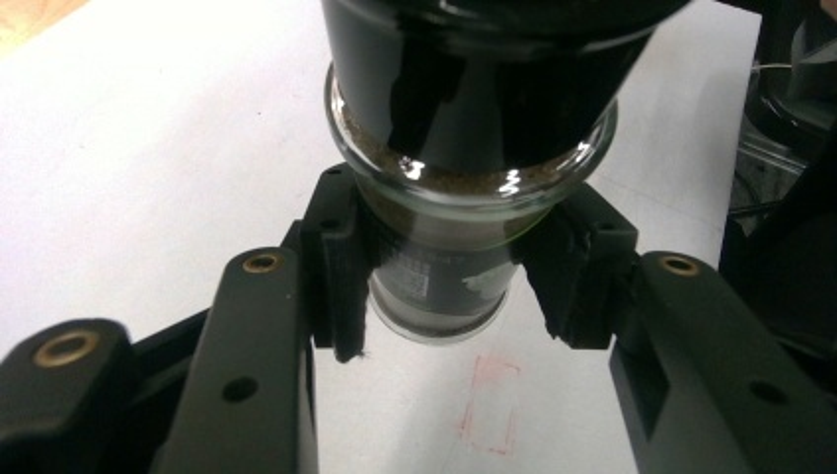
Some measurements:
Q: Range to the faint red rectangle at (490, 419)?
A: about 0.214 m
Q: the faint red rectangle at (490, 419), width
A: about 0.024 m
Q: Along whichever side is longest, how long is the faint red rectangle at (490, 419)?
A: about 0.044 m
